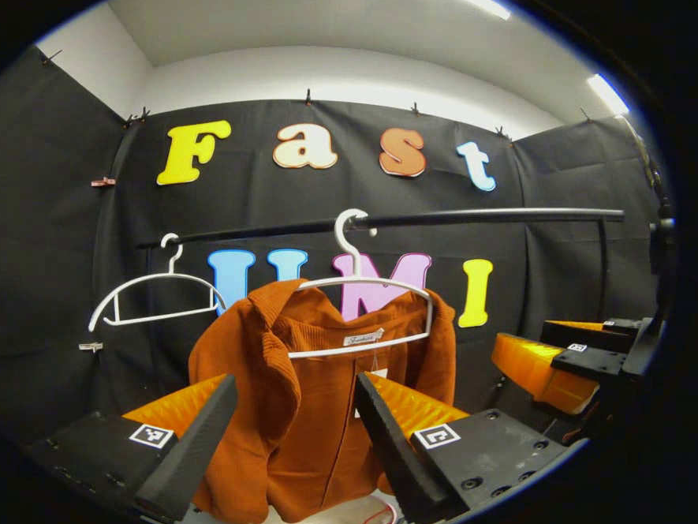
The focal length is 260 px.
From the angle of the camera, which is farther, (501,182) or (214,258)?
(501,182)

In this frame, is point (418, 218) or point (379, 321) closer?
point (418, 218)

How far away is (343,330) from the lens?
0.33 m

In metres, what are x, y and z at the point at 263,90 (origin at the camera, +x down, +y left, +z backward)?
(-1.059, 0.396, -1.006)

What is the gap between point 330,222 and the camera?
0.33 metres

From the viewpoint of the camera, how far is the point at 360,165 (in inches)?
35.13

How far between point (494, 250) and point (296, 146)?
36.99 inches

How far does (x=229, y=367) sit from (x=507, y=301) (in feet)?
3.67

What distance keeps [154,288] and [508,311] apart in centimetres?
145.6

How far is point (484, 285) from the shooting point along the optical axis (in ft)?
3.05

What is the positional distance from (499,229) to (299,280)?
1008 millimetres

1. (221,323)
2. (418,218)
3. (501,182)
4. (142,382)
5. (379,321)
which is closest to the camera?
(221,323)

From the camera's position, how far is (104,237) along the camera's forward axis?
2.101 feet

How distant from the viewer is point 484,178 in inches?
37.86

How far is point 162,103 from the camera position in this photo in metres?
0.88

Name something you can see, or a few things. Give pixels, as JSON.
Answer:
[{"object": "pale ceiling", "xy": [297, 12]}]

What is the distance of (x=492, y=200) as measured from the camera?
96.3 cm

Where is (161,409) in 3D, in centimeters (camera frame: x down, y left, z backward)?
(8.4, 8.5, -7.6)
